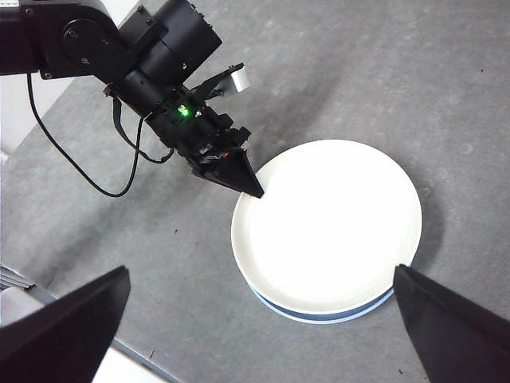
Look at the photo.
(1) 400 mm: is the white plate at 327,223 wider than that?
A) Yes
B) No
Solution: B
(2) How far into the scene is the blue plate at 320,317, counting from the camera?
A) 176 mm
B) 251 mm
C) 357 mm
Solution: C
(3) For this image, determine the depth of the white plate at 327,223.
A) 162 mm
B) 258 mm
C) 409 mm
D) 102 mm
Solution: C
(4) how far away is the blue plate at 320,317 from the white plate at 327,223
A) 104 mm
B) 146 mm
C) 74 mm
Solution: A
